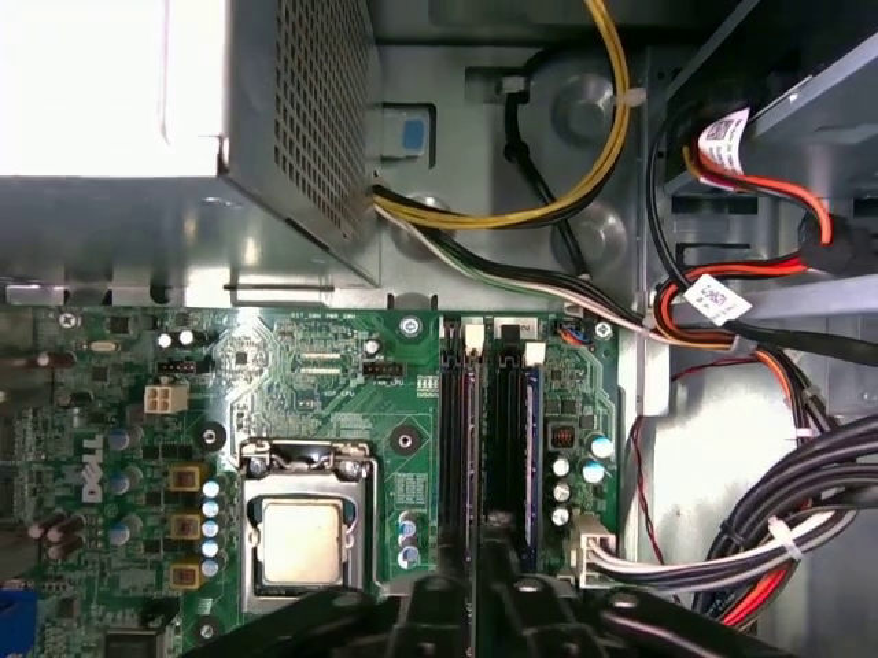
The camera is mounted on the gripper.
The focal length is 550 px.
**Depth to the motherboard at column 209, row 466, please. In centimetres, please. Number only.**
20.6

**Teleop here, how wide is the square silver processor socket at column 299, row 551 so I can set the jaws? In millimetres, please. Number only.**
31

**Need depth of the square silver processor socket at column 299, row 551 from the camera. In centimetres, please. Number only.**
20.1

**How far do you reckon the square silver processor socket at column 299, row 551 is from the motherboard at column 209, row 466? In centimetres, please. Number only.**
4.7

